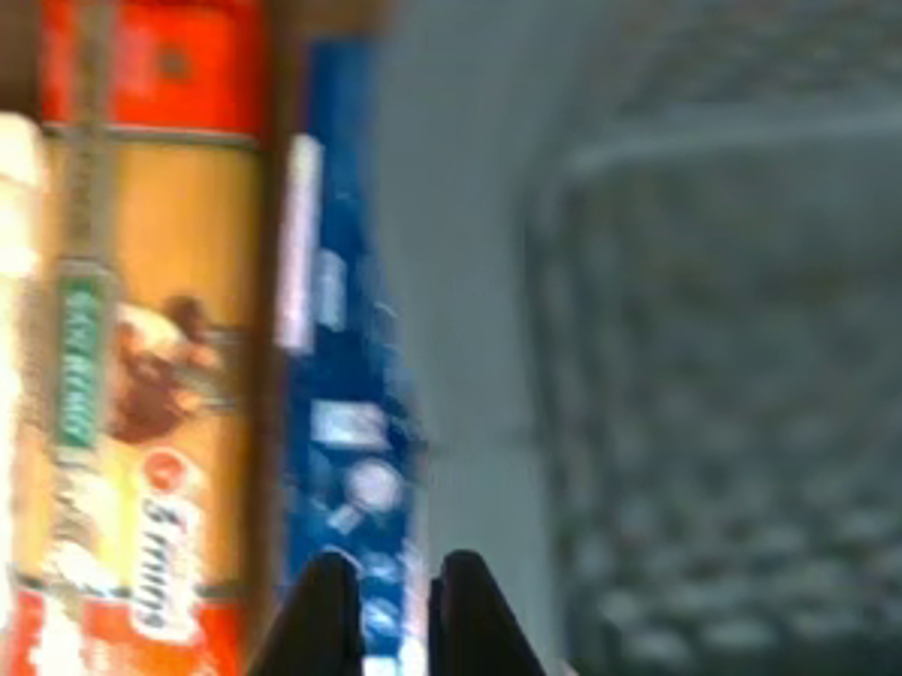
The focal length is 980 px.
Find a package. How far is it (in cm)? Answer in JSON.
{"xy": [122, 656], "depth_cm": 38.6}
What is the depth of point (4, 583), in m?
0.403
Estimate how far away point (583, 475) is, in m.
0.391
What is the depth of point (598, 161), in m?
0.390
